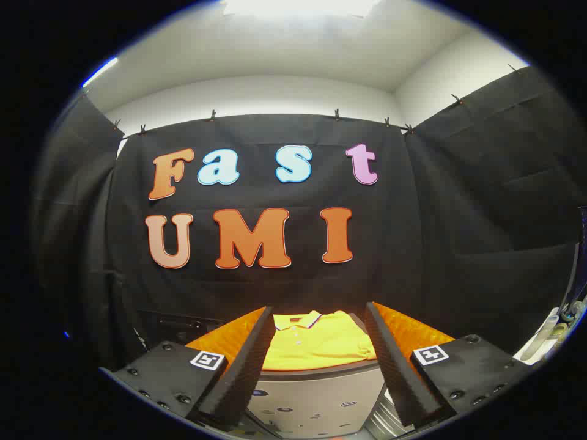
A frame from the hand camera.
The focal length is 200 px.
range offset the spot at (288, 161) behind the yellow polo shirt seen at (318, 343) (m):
0.66
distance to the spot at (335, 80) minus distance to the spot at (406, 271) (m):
0.62
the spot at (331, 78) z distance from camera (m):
1.60
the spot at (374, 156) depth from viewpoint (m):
1.13
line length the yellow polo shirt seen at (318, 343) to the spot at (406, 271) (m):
0.86
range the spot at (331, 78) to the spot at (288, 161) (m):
1.58
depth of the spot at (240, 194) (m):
1.00
